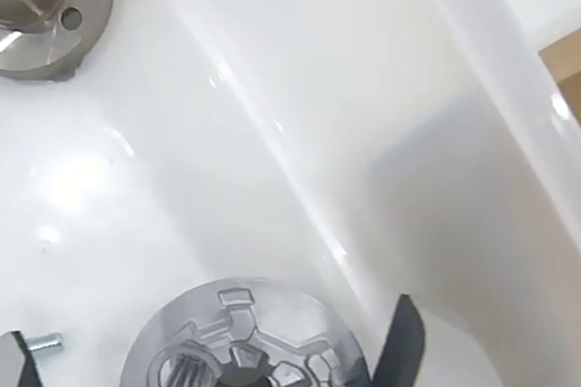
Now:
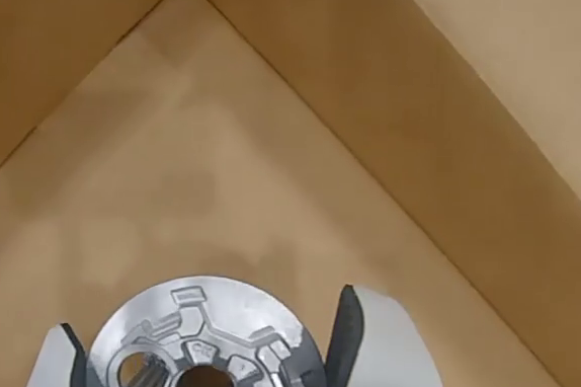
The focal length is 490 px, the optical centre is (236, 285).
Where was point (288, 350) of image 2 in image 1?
moved
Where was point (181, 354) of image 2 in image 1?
moved
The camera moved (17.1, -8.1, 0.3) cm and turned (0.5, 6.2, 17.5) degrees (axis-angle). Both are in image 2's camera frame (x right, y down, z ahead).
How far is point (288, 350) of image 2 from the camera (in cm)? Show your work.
In image 1: it moved, so can't triangulate
Estimated depth ≈ 11.1 cm
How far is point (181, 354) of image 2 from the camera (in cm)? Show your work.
In image 1: it moved, so can't triangulate
Estimated depth ≈ 10.9 cm
